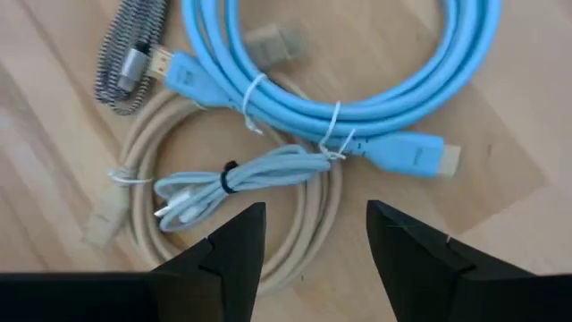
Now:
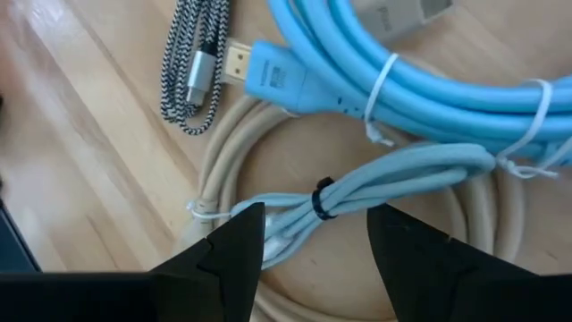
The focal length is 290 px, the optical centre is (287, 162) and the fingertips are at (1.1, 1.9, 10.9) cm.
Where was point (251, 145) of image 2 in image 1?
[169, 128]
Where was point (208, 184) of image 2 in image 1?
[130, 156]
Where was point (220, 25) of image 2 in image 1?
[153, 31]
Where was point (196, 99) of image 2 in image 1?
[126, 86]
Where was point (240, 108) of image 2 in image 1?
[162, 98]
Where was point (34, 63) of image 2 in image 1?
out of view
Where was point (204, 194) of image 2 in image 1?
[125, 164]
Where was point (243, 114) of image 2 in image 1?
[164, 103]
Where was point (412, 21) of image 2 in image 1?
[281, 55]
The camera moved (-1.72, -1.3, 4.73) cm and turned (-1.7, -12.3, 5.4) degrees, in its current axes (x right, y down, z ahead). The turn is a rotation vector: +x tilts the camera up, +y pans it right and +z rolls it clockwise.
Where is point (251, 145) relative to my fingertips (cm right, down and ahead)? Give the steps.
Match in image 1: (169, 128)
Lens distortion: small, but there's too little parallax to triangulate reliably
Depth by eye ≈ 13.3 cm
Right of the camera = (x - centre x) · depth / focal length = (251 - 287) · 13.3 / 290 = -1.7 cm
Down from the camera = (y - centre y) · depth / focal length = (145 - 162) · 13.3 / 290 = -0.8 cm
Offset = (right, down, depth) - fingertips = (-1.7, -0.8, 13.3) - (1.1, 1.9, 10.9) = (-2.8, -2.7, 2.4) cm
Would closing now pinch that exact spot? no
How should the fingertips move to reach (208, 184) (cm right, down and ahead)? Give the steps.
Match in image 1: (130, 156)
Lens distortion: small
Without the rotation = (130, 156) rotated by (1.7, 12.3, -5.4) degrees = (203, 159)
Shift in y = 159 - 184 = -25 px
Pixels from centre = 159 - 162 = -3 px
Depth = (focal length · move down - pixels from centre · move ahead) / shift = (290 · (-1.3) - (-3) · 4.73) / (-25) = (-377 - (-14.19)) / (-25) = -362.81 / (-25) = 14.5 cm
Right of the camera = (x - centre x) · depth / focal length = (208 - 287) · 14.5 / 290 = -4.0 cm
Down from the camera = (y - centre y) · depth / focal length = (184 - 162) · 14.5 / 290 = 1.1 cm
Offset = (right, down, depth) - fingertips = (-4.0, 1.1, 14.5) - (1.1, 1.9, 10.9) = (-5.1, -0.8, 3.6) cm
Would closing now pinch that exact spot? no
